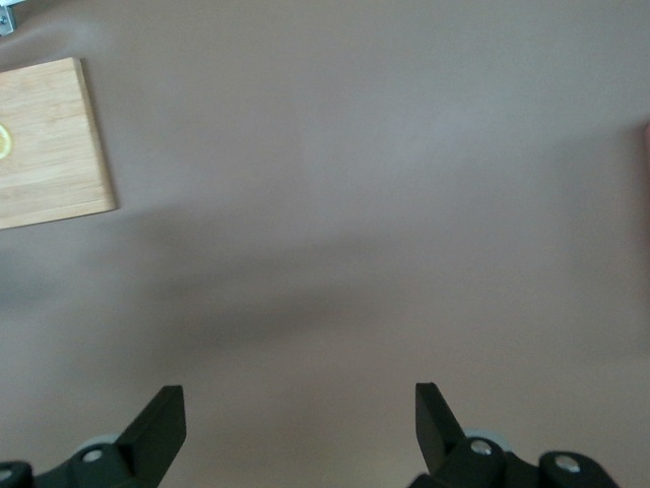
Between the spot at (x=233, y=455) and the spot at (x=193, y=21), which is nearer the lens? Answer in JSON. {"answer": "spot at (x=193, y=21)"}
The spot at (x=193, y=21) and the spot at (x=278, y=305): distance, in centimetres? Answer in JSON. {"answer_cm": 45.3}
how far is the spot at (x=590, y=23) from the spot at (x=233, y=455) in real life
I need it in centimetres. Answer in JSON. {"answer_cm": 86.6}
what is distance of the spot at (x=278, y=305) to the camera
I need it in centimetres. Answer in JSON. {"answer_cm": 64.0}
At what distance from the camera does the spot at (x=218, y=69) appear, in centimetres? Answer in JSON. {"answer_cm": 59.1}
